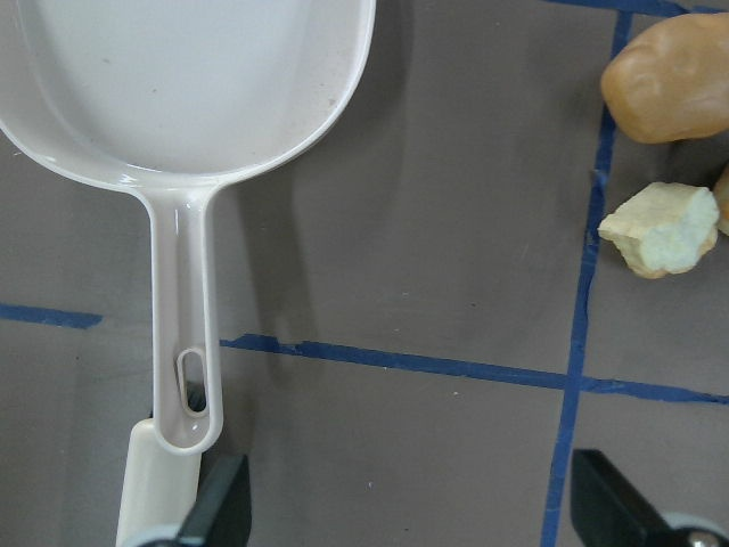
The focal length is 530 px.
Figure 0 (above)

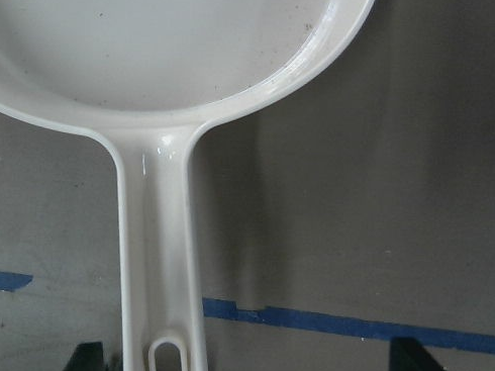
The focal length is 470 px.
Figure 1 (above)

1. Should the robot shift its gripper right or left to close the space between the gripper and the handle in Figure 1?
left
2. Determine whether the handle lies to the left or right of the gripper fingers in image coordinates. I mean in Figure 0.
left
